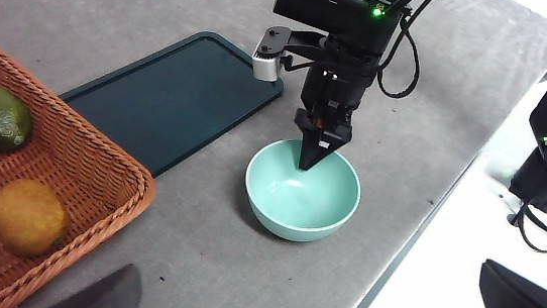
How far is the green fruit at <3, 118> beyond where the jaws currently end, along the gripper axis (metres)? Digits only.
0.330
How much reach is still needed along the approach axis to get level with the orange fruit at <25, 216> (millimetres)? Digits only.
244
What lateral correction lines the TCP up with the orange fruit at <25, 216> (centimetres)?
left: 24.4
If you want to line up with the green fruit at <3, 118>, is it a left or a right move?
left
